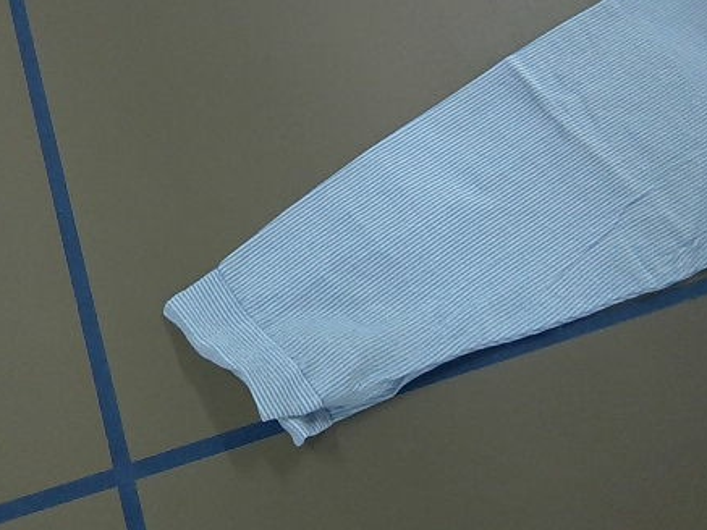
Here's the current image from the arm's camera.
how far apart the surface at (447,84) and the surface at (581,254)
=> Roughly 0.142 m
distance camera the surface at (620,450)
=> Roughly 0.442 m
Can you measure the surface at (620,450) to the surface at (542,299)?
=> Roughly 0.095 m
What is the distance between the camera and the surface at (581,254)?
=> Roughly 0.477 m
